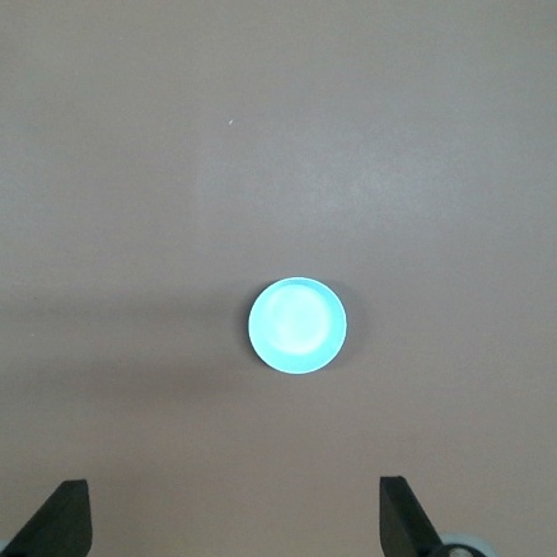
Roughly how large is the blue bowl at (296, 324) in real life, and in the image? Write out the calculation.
Actual span ≈ 12.2 cm
Edges: (248, 325), (346, 325)
Span in the image = 346 - 248 = 98 px
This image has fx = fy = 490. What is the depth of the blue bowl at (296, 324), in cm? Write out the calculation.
Distance from the camera = focal length * actual span / span in the image = 490 * 12.2 / 98 = 61.0 cm
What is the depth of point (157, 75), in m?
0.59
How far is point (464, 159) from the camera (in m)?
0.61
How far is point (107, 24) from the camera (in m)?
0.58
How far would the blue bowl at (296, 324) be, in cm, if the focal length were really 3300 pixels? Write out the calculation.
Distance from the camera = focal length * actual span / span in the image = 3300 * 12.2 / 98 = 410.8 cm
